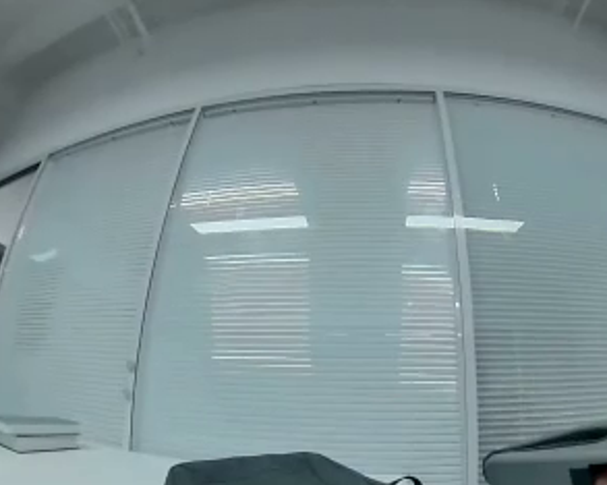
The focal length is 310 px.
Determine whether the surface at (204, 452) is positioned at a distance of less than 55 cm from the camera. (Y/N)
N
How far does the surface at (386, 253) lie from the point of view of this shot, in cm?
Roughly 101.3 cm
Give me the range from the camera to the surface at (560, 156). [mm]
Roughly 1093 mm
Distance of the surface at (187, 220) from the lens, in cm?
Roughly 126.7 cm
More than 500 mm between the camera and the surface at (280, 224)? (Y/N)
Y
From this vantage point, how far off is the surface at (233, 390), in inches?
Roughly 35.4 in
